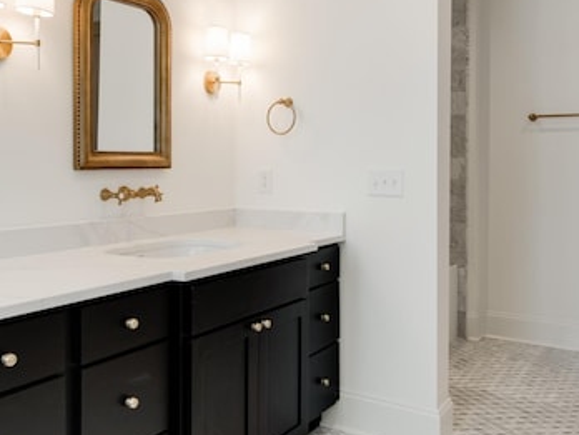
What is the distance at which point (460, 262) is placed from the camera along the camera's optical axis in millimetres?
4077

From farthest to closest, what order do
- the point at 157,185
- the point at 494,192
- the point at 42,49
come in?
the point at 494,192
the point at 157,185
the point at 42,49

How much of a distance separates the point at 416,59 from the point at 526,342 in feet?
7.90

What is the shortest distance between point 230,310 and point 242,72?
4.63 feet

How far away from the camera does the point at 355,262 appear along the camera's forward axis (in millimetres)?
2741

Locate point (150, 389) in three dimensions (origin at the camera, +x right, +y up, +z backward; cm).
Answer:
(-40, -49, -177)

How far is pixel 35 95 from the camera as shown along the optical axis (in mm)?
2063

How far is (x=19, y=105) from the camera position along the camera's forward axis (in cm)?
201

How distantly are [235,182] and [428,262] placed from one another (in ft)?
3.43

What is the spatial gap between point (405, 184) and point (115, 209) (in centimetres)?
121

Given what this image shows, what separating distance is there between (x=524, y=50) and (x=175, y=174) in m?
2.59

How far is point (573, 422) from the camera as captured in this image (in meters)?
2.86

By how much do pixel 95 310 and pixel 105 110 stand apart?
101 cm

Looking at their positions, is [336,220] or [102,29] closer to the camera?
[102,29]

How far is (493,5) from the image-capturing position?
4054 millimetres

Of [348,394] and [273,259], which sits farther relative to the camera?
[348,394]

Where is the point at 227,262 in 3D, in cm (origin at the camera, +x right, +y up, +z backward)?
(-21, -14, -198)

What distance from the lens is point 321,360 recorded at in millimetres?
2639

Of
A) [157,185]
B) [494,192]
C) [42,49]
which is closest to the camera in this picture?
[42,49]

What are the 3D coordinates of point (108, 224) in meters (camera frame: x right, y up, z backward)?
(-0.71, -0.02, -2.36)

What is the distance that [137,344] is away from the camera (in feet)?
5.66

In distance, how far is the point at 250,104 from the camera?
2.98 meters

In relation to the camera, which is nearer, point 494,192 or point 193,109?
point 193,109
